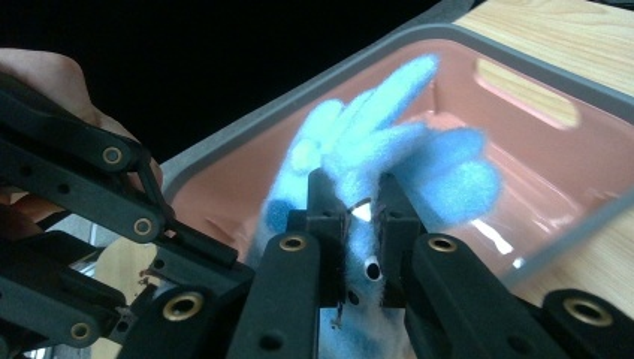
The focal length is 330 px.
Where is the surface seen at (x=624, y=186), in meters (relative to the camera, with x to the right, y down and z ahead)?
(0.172, 0.004, 0.181)

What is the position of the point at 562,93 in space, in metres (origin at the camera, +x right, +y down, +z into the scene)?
(0.143, -0.050, 0.187)

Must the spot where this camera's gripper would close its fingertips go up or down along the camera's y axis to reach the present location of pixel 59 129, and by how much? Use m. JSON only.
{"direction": "up", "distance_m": 0.020}

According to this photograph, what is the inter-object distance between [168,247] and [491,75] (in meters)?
0.25

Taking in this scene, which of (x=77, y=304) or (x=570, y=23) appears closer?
(x=77, y=304)

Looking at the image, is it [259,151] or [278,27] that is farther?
[278,27]

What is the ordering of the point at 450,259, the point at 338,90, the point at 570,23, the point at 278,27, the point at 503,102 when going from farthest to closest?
1. the point at 278,27
2. the point at 570,23
3. the point at 338,90
4. the point at 503,102
5. the point at 450,259

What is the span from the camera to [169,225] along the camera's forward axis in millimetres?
104

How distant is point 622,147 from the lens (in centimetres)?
17.3

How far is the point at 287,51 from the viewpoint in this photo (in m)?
0.43

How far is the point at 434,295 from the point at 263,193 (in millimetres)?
253

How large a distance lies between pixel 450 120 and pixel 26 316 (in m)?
0.31

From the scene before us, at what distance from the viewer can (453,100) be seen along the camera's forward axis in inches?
11.31

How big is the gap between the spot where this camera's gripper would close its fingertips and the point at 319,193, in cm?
3.0

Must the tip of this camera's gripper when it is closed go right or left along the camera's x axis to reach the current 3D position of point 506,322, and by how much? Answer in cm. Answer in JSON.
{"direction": "right", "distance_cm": 1.9}

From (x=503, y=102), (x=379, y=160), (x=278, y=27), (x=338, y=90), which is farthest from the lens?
(x=278, y=27)

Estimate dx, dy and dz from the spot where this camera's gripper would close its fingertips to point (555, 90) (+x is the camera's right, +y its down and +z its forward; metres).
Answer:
(0.132, -0.059, 0.077)

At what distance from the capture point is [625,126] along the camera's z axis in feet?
0.54

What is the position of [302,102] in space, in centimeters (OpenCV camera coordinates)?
(-1.1, -6.2, 26.3)

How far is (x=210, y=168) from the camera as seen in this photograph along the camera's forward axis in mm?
264

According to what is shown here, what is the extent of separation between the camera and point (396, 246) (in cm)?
7.2

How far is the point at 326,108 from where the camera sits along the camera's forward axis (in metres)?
0.11

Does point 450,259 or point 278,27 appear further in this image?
point 278,27

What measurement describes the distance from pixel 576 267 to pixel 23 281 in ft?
0.89

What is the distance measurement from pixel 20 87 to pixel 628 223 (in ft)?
1.01

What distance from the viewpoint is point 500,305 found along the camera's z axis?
49 mm

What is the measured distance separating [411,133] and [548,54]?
30.6 cm
